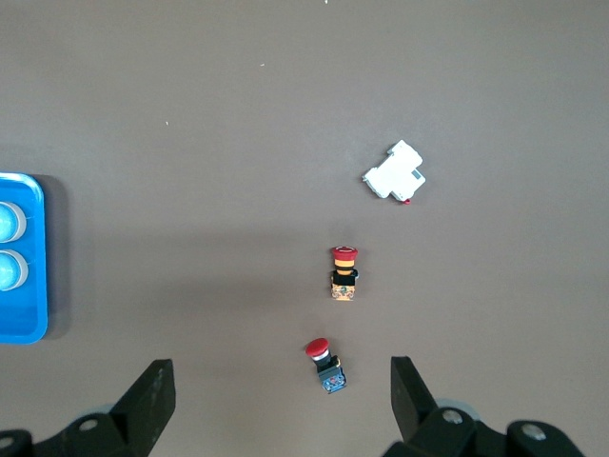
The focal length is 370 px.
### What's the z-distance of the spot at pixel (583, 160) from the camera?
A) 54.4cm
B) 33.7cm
A)

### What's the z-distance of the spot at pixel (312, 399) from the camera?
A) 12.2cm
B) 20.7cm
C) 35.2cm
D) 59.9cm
D)

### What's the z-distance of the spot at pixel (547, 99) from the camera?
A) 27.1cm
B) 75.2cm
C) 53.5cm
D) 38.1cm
C)

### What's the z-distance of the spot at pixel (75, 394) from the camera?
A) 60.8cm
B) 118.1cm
A)

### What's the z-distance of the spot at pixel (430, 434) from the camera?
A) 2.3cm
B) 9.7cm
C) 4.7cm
B)

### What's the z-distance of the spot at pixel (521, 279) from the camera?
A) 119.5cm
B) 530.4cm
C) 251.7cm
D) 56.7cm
D)

